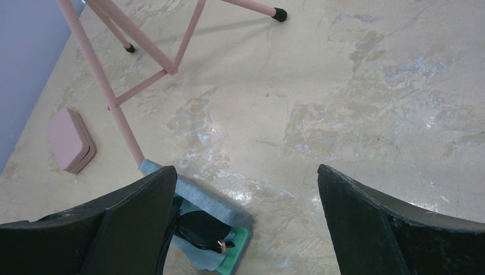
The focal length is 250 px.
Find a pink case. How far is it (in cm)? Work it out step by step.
Location: (71, 141)
Edge pixels: (53, 149), (88, 132)
Size in the image = √((88 − 53)² + (149 − 132)²) = 39 px
Actual size ≈ 7.9 cm
Depth = focal length × actual size ÷ size in the image = 250 × 7.9 ÷ 39 = 50.6 cm
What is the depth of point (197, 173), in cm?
39.2
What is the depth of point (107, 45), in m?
0.641
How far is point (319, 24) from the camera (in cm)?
40.9
